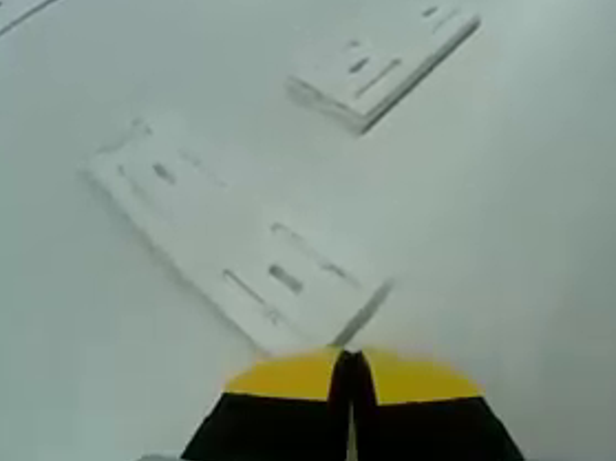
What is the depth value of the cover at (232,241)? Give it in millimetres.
155 mm

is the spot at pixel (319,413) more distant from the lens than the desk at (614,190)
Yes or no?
No

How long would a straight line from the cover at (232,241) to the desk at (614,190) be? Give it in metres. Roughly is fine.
0.15 m

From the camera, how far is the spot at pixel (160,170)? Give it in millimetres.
172 mm

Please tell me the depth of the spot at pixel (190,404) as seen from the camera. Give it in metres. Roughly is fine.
0.13 m

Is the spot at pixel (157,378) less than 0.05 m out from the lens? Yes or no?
No

